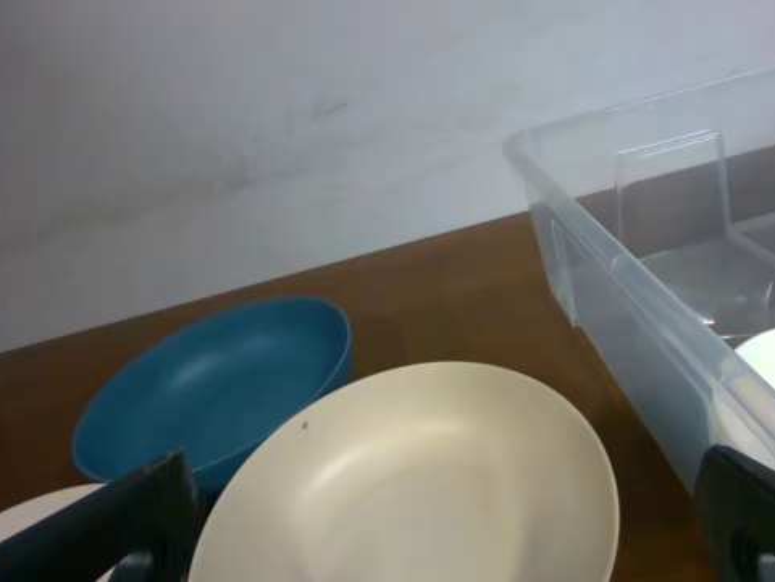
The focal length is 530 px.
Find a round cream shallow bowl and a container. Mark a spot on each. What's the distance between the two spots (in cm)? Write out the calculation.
Round cream shallow bowl: at (435, 479), depth ≈ 31.3 cm
Container: at (749, 199), depth ≈ 46.8 cm
Offset across the image ≈ 33.9 cm
Depth offset = 46.8 - 31.3 = 15.5 cm
Straight-line distance = √(offset across the image² + depth offset²) = √(33.9² + 15.5²) = 37.3 cm
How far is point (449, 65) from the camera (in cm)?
53.9
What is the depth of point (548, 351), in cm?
39.8
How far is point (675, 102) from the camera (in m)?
0.419
